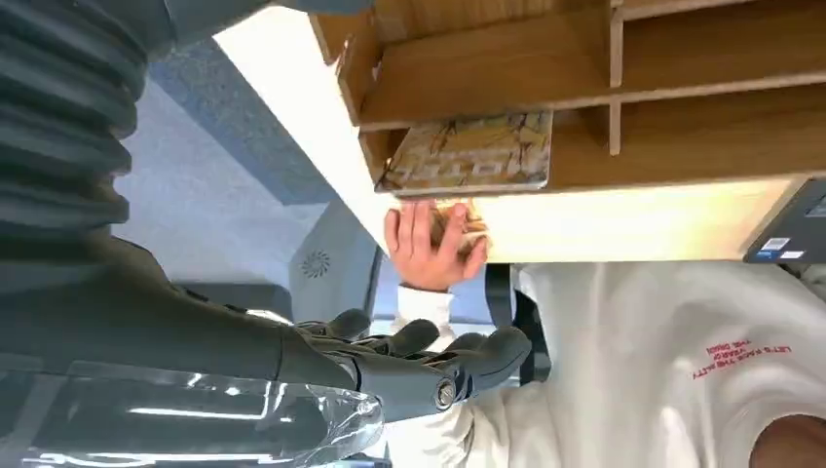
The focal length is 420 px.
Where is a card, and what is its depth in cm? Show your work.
Location: (470, 155)
Endpoints: (386, 164), (550, 149)
Size in the image = √((550 − 386)² + (164 − 149)²) = 165 px
Physical size ≈ 5.6 cm
Depth = focal length × physical size ÷ size in the image = 420 × 5.6 ÷ 165 = 14.3 cm
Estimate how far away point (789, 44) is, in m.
0.137
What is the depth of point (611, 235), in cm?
46.9
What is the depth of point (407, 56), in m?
0.194
